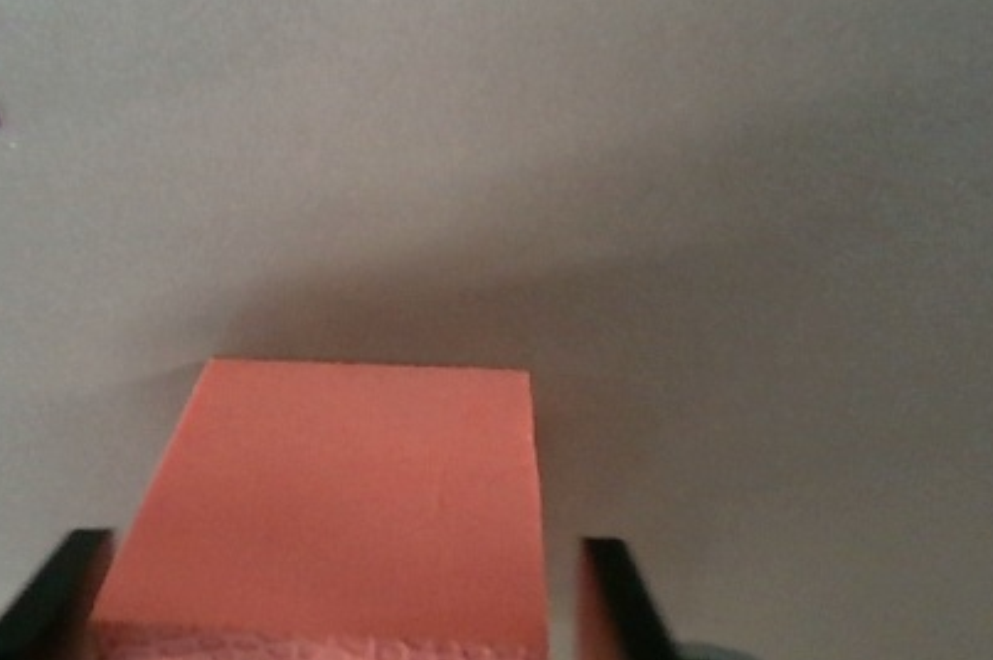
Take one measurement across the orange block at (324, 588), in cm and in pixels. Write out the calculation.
Actual size ≈ 5.4 cm
Edges: (104, 588), (543, 588)
Size in pixels = 543 − 104 = 439 px
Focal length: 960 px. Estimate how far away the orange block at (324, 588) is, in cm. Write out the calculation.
Distance = focal length × actual size ÷ size in pixels = 960 × 5.4 ÷ 439 = 11.8 cm
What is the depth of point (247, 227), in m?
0.16
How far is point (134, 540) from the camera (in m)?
0.12
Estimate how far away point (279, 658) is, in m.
0.11
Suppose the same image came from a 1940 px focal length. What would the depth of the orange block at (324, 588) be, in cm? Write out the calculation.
Distance = focal length × actual size ÷ size in pixels = 1940 × 5.4 ÷ 439 = 23.9 cm
